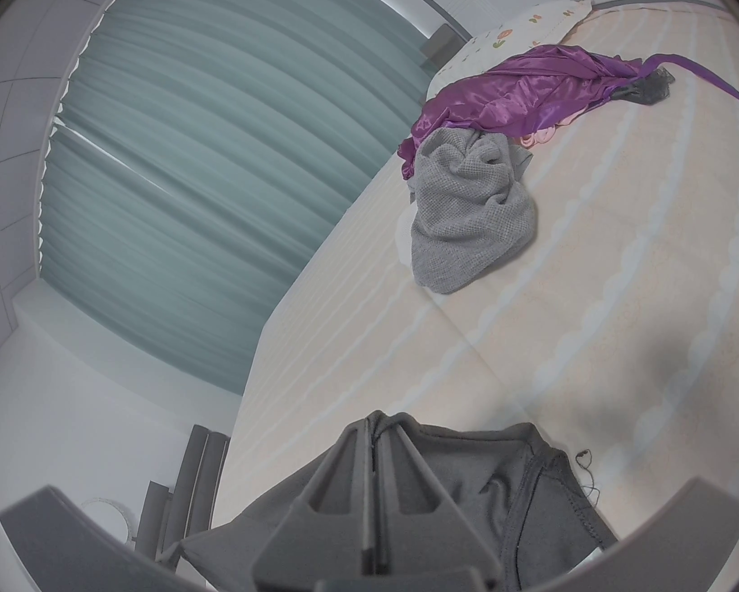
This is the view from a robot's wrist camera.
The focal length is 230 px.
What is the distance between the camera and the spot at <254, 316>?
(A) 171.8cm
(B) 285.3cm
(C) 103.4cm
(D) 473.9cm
(A)
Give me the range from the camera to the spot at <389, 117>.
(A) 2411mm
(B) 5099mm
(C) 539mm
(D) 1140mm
(D)
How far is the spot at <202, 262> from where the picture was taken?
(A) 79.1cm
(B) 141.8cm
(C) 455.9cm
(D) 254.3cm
(B)
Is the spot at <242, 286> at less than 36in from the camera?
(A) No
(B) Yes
(A)
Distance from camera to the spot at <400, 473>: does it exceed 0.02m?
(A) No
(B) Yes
(B)
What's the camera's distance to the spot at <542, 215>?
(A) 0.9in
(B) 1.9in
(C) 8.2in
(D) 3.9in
(C)
